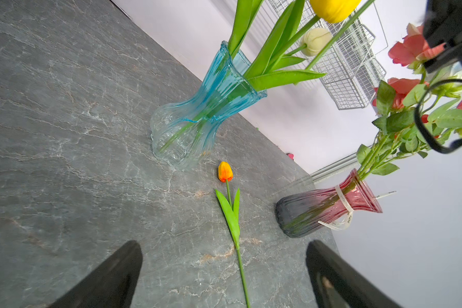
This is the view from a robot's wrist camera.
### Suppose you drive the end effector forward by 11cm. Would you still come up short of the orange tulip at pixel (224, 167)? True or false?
true

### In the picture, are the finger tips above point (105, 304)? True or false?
true

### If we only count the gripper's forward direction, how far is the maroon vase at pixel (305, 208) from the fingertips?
27.1cm

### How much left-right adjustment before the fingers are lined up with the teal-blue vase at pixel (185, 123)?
left by 5.3cm

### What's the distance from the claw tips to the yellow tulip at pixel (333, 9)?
17.0cm

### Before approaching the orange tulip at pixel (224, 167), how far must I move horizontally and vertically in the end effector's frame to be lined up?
right by 0.9cm / down by 11.7cm

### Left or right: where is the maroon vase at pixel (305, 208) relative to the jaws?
right

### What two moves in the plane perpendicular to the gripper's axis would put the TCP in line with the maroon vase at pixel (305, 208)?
right by 21.6cm / down by 23.4cm

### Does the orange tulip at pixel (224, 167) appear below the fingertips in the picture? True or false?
false

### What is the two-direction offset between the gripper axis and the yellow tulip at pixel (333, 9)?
right by 8.1cm / up by 11.7cm

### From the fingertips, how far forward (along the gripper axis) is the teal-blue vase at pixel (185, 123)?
19.0cm

